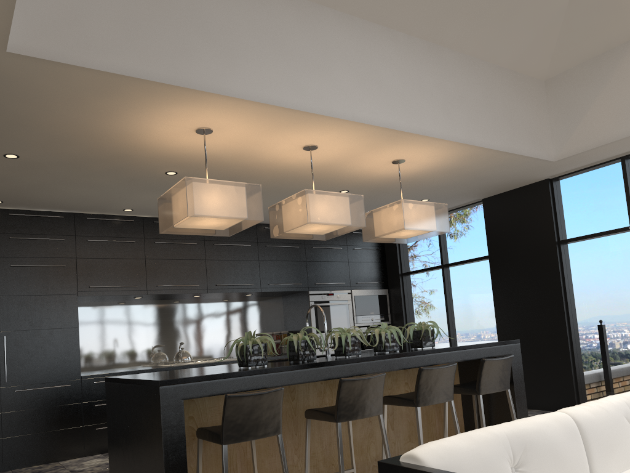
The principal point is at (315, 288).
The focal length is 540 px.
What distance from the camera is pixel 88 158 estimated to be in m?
4.18

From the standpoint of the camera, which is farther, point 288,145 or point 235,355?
point 235,355

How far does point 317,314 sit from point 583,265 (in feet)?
10.6

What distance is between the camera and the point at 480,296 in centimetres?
680

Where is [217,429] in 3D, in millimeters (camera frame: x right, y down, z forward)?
(-570, 823, 3174)

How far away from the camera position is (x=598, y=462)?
7.98 feet

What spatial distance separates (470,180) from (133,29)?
3.80m

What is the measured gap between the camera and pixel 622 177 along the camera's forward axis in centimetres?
535

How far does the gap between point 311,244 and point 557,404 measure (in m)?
3.56

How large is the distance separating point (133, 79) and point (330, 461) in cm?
292

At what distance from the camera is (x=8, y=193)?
487 centimetres

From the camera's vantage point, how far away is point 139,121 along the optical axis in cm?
359

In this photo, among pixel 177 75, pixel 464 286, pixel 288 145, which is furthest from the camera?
pixel 464 286

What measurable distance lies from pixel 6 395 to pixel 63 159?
2.43 meters

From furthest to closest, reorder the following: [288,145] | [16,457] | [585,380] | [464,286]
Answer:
1. [464,286]
2. [585,380]
3. [16,457]
4. [288,145]

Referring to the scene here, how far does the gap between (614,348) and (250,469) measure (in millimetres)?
3906

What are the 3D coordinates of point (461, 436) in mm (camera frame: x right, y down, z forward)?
(569, 575, 2117)

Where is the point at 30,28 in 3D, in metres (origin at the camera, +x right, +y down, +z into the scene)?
(-1.43, -1.31, 2.73)

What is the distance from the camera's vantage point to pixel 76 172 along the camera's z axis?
4483 mm

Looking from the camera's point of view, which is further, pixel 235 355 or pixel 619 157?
pixel 235 355

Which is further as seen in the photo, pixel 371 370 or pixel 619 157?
pixel 619 157

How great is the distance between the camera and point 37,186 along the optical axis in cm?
477

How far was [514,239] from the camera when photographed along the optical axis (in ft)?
20.5
